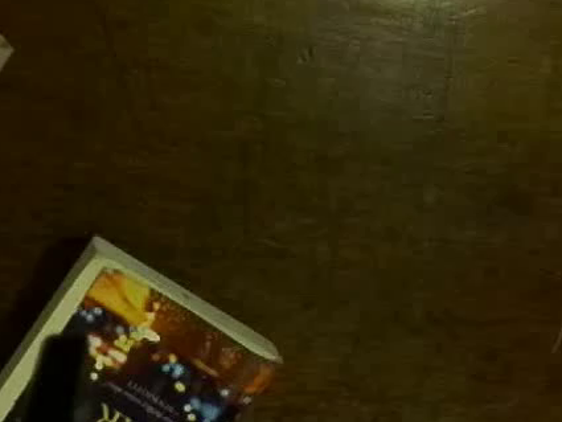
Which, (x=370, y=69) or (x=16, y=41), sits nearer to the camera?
(x=16, y=41)

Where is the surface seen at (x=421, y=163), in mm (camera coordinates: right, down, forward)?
(64, -22, 466)

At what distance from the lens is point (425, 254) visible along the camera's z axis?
1.580 ft

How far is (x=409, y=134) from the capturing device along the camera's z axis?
0.46 meters

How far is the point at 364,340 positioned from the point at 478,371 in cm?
6.8

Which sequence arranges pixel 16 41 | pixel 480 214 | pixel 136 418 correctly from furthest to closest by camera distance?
pixel 480 214 > pixel 136 418 > pixel 16 41

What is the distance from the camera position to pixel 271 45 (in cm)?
42.5

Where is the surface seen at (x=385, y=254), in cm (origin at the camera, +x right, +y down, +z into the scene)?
(4.9, 2.1, 47.5)

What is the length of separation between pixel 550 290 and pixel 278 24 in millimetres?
203

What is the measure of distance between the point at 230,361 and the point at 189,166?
88 mm

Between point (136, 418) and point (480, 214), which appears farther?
point (480, 214)

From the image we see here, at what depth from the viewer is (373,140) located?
0.45 metres

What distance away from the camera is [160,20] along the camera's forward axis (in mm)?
405

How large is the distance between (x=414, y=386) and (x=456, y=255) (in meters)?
0.07

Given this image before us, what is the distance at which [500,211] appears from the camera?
487mm

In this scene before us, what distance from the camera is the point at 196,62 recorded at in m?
0.42

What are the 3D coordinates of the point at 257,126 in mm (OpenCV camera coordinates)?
(-11, -38, 434)

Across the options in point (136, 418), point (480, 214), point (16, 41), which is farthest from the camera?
point (480, 214)

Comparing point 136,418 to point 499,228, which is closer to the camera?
point 136,418

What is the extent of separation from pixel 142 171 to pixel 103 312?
2.54 inches

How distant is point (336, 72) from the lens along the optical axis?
0.44m

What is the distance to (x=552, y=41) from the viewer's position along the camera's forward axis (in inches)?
18.37

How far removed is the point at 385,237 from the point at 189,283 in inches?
3.83
